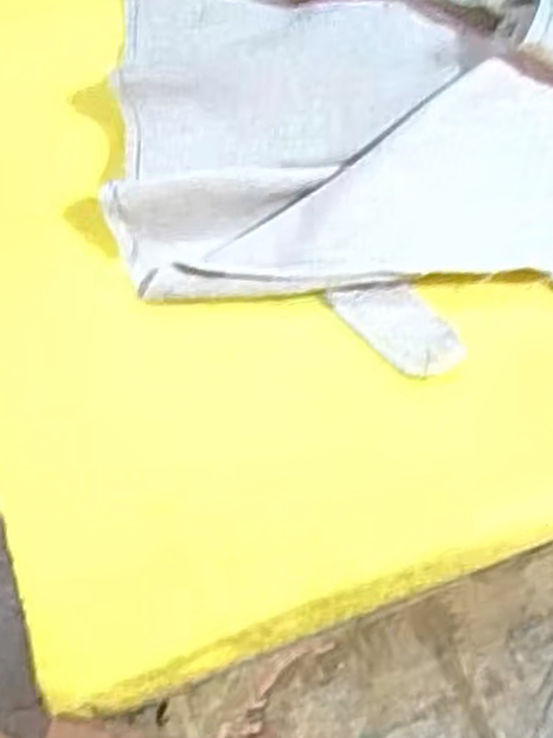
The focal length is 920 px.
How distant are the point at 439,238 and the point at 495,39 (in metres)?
0.153

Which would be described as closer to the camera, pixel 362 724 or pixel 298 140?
pixel 362 724

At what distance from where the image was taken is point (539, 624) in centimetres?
58.0

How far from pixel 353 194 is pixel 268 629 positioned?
0.305m

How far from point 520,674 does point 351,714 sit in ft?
0.350

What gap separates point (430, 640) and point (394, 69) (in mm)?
404

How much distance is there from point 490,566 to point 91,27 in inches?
24.85

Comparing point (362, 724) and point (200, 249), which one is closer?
point (362, 724)

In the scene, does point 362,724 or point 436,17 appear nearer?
point 362,724

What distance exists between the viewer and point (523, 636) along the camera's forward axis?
0.577m

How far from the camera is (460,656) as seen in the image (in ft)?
1.869

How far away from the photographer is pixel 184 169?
0.684 metres

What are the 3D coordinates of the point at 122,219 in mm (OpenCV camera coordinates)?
(-112, -110, 675)

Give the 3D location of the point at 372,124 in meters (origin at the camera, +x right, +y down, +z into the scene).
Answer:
(0.070, -0.178, 0.664)

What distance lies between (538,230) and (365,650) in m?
0.307

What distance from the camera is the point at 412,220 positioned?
2.118 feet

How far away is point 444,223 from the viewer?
2.101ft

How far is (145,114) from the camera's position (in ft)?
2.388

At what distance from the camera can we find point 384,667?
1.859 ft

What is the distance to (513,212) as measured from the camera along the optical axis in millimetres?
638

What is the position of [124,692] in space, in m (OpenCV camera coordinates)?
(-0.086, 0.185, 0.539)
